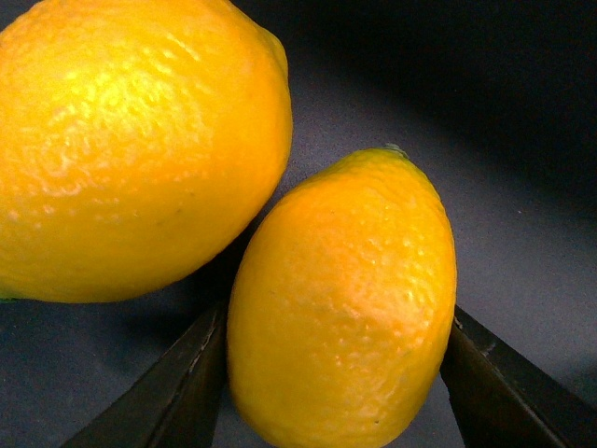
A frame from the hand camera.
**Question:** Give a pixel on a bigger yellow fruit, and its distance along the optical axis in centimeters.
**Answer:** <131, 149>, 6.0cm

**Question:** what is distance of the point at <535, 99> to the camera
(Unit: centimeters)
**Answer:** 13.9cm

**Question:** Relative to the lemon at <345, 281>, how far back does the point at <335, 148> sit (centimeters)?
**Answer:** 6.6cm

